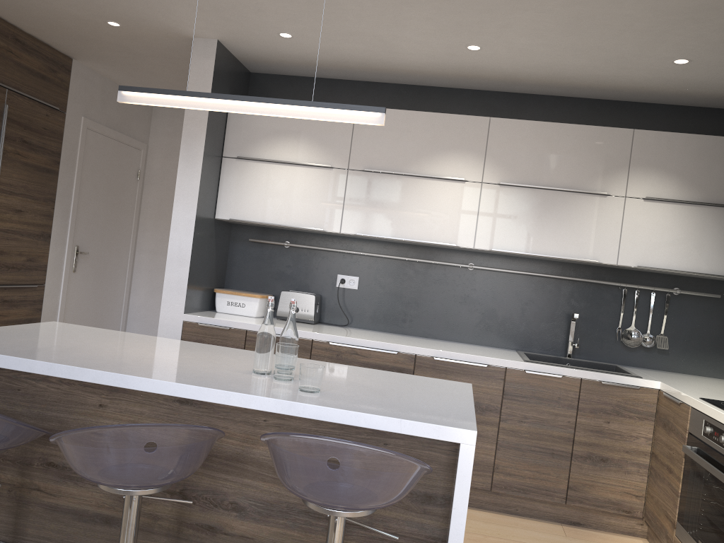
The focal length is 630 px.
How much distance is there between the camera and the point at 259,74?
14.2ft

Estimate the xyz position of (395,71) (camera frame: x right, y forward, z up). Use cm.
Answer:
(21, 392, 125)

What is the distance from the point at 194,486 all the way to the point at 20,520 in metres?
0.64

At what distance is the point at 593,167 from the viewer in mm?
3661

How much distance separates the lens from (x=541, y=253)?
3.70m

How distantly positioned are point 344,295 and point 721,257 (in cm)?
226

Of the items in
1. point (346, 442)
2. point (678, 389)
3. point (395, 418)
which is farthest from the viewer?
point (678, 389)

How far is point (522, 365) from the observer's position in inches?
135

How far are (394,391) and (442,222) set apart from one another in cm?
185

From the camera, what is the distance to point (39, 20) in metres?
3.79

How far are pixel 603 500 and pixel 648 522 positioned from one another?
9.1 inches

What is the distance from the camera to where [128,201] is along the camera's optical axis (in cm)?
550

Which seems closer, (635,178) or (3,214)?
(635,178)

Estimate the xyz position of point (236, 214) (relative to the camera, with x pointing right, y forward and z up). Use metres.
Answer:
(-0.80, 3.99, 0.36)

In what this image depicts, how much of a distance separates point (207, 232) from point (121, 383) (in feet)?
7.12

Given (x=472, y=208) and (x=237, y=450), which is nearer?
(x=237, y=450)

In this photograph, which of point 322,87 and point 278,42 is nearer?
point 278,42

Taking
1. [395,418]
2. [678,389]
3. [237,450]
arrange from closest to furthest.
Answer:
1. [395,418]
2. [237,450]
3. [678,389]

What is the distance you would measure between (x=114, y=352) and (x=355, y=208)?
1.98 metres

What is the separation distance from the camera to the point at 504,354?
3702 millimetres

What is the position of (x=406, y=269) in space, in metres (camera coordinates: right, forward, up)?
(0.29, 4.14, 0.01)

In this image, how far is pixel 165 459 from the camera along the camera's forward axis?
1665mm

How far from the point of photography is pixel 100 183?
5.05m
